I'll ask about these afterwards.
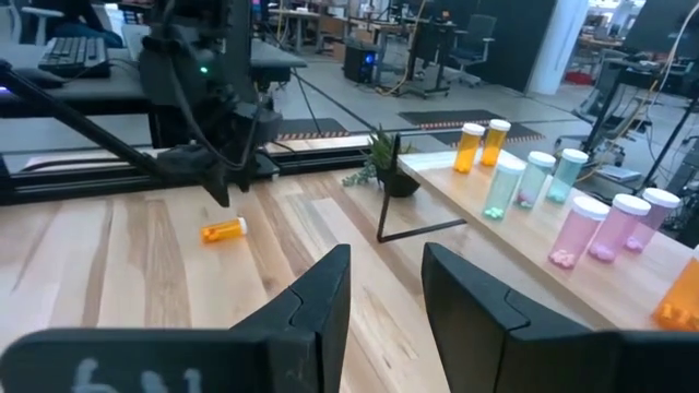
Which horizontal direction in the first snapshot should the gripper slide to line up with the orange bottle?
right

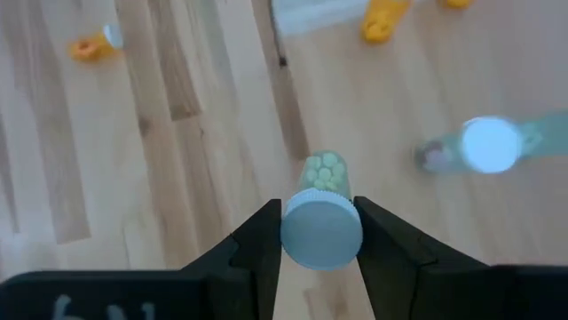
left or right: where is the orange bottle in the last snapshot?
left

